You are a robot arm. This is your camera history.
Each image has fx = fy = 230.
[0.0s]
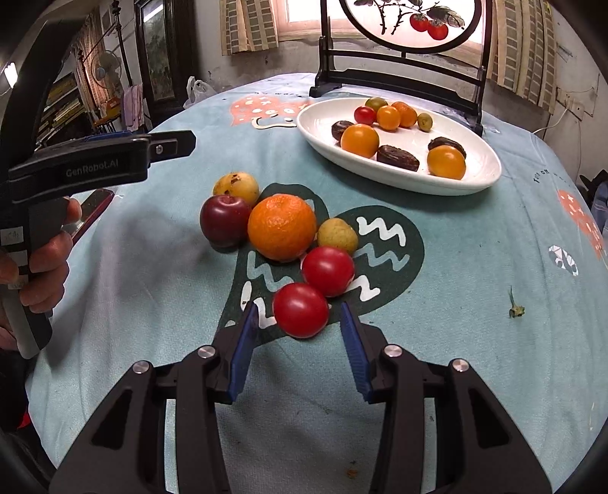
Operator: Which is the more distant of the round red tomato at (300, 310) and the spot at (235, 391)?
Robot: The round red tomato at (300, 310)
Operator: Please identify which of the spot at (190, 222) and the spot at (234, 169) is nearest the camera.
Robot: The spot at (190, 222)
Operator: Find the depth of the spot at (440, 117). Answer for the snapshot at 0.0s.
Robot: Roughly 27.7 cm
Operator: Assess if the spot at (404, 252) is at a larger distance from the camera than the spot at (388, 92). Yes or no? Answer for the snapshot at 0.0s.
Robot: No
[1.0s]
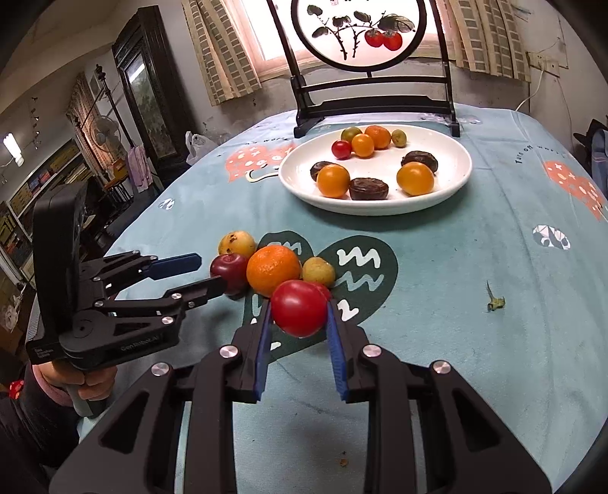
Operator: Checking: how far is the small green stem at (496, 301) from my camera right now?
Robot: Roughly 12.7 cm
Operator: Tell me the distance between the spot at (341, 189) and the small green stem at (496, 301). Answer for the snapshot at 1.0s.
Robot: Roughly 18.8 cm
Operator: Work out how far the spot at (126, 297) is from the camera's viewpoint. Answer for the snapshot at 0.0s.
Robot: Roughly 14.4 cm
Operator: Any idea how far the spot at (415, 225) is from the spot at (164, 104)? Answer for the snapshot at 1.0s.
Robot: Roughly 166.7 cm
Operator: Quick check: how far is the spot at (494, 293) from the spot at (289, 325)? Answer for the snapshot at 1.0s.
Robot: Roughly 15.7 cm
